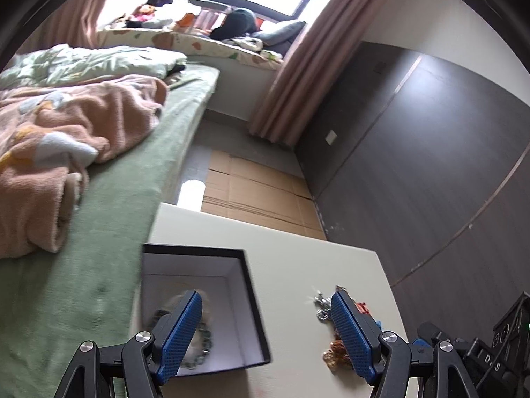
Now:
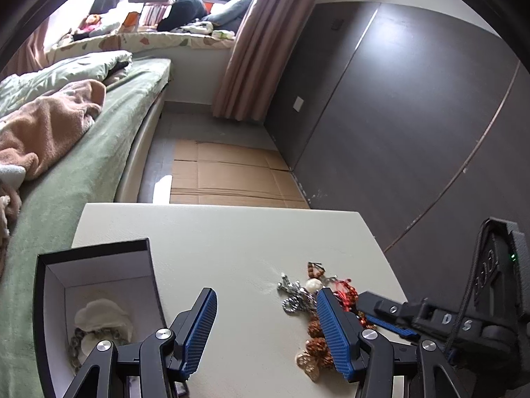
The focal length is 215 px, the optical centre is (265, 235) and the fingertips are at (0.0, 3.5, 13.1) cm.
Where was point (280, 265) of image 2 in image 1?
[316, 284]
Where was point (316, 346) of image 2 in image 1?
[340, 345]
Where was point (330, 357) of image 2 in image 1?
[347, 354]
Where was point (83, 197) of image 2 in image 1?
[156, 196]
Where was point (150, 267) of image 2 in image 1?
[244, 274]
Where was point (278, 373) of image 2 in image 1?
[310, 362]
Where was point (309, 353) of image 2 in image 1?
[334, 350]
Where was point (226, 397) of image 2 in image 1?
[273, 375]
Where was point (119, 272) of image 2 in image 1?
[201, 270]
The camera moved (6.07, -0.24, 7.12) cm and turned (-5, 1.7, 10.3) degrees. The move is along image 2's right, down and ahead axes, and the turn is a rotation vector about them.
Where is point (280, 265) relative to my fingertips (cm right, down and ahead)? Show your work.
Same point in image 1: (316, 284)
Lens distortion: too large to triangulate
Estimated depth ≈ 24.3 cm
Right of the camera = (x - centre x) · depth / focal length = (280 - 265) · 24.3 / 215 = 1.7 cm
Down from the camera = (y - centre y) · depth / focal length = (265 - 235) · 24.3 / 215 = 3.4 cm
From the fingertips = (right, down, depth) - fingertips = (1.7, 3.4, 24.3) - (0.0, 3.5, 13.1) = (1.7, -0.1, 11.2) cm
Would the fingertips close on that exact spot? no
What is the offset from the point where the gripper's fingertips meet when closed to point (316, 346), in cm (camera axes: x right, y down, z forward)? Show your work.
Same point in image 1: (340, 345)
Lens distortion: too large to triangulate
Estimated depth ≈ 17.1 cm
Right of the camera ≈ 4.6 cm
Down from the camera ≈ 9.9 cm
From the fingertips = (right, down, depth) - fingertips = (4.6, 9.9, 17.1) - (0.0, 3.5, 13.1) = (4.6, 6.4, 4.0) cm
Would the fingertips close on that exact spot? no
